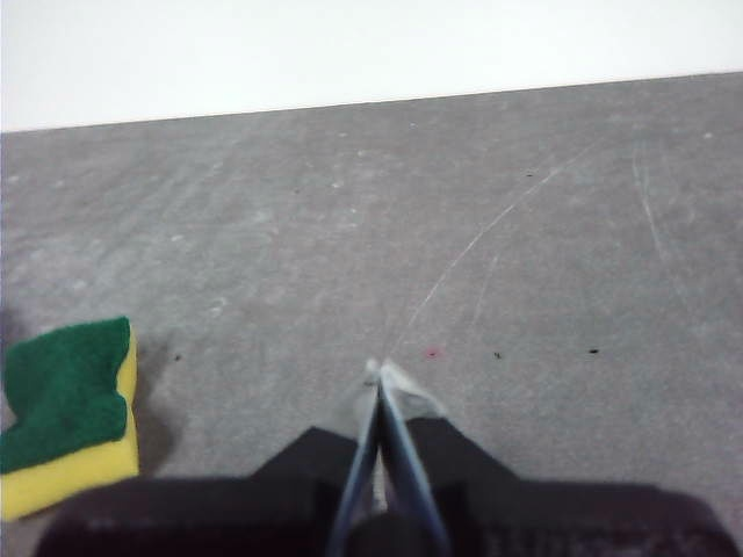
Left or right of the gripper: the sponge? left
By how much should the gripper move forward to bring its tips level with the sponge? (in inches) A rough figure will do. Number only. 5
